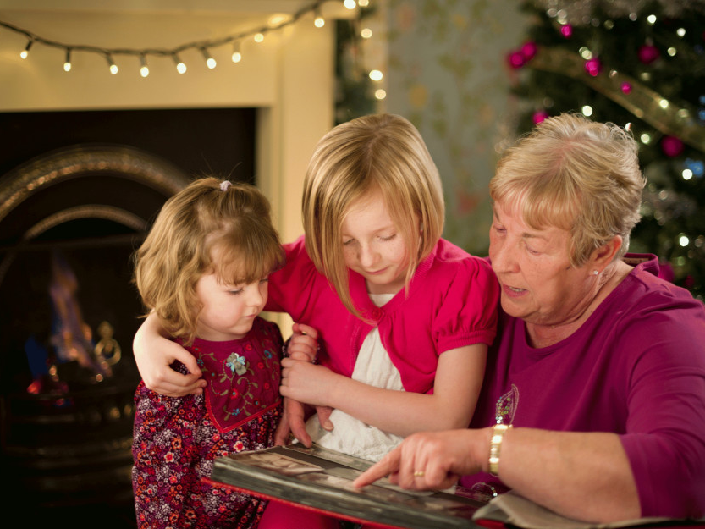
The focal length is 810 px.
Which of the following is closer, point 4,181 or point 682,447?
point 682,447

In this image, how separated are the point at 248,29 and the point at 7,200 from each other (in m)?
0.85

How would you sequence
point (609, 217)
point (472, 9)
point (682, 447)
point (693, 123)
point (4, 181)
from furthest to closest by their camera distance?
1. point (472, 9)
2. point (693, 123)
3. point (4, 181)
4. point (609, 217)
5. point (682, 447)

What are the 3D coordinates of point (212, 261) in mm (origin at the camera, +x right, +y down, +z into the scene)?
(-228, -6, 1315)

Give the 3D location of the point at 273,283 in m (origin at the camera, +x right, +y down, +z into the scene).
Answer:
(-0.14, 0.03, 1.45)

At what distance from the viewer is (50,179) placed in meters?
2.23

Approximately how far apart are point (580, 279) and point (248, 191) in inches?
22.6

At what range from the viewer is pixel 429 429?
1271mm

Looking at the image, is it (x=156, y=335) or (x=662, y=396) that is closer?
(x=662, y=396)

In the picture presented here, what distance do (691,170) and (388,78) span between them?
1482 mm

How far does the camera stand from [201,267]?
1.32 m

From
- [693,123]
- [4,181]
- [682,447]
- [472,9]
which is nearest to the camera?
[682,447]

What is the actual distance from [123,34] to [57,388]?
1056 mm

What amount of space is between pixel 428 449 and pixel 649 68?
2.28m

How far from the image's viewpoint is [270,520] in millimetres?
1343

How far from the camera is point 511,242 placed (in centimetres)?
123

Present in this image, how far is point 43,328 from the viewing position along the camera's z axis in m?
2.43

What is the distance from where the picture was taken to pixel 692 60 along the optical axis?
2795 millimetres

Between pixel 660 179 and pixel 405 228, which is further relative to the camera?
pixel 660 179

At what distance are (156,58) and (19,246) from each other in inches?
25.8

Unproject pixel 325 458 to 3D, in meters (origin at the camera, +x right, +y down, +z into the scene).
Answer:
(-0.04, 0.30, 1.27)

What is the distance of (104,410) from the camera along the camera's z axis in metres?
2.53

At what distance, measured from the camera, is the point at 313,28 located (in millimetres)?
2511
